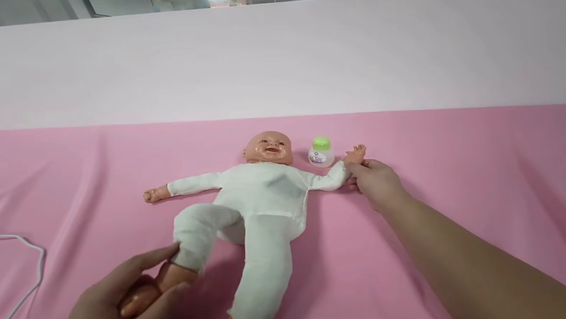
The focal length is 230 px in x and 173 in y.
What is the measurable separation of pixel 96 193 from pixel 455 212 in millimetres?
737

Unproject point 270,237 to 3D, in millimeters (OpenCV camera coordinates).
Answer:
(-17, 131, 311)

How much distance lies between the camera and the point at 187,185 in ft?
1.58

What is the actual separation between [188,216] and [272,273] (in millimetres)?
135

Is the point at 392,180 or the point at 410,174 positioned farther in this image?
the point at 410,174

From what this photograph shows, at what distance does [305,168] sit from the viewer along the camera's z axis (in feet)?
1.90

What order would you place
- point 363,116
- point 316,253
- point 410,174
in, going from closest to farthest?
point 316,253
point 410,174
point 363,116

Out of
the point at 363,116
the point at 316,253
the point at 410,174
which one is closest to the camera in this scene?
the point at 316,253

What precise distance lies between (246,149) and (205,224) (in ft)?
0.83

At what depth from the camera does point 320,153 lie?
0.53 meters

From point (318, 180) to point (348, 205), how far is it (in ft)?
0.26

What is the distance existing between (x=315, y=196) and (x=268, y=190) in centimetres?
11.2

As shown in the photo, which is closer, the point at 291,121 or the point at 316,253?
the point at 316,253

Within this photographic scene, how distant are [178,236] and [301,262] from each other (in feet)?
0.59

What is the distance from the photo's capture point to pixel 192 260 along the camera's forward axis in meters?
0.28

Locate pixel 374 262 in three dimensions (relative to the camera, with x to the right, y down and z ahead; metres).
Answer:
(0.125, 0.185, 0.348)

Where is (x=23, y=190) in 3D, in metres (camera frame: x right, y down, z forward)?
(-0.635, 0.101, 0.548)

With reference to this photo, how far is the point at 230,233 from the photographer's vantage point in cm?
37.5

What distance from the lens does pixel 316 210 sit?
439 mm

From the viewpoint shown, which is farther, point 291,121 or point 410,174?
point 291,121

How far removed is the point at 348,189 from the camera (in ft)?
1.54

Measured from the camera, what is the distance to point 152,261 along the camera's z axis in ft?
0.86

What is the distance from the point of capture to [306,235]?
393 millimetres
